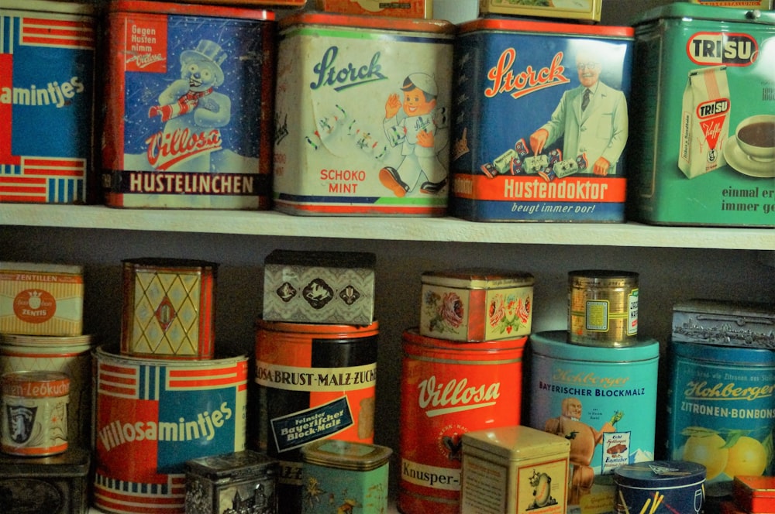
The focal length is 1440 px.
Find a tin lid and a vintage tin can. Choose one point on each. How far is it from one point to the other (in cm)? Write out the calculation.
Tin lid: pixel (590, 352), depth ≈ 161.1 cm
Vintage tin can: pixel (541, 121), depth ≈ 159.1 cm
Gap across the image ≈ 26.3 cm
Depth gap = 161.1 - 159.1 = 2.0 cm
Distance = sqrt(gap across the image^2 + depth gap^2) = sqrt(26.3^2 + 2.0^2) = 26.4 cm
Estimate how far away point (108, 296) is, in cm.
179.2
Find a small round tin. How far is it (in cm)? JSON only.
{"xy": [602, 307], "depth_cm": 161.4}
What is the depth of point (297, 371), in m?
1.616
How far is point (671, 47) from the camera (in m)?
1.588
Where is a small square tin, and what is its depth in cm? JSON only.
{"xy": [476, 304], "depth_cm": 160.8}
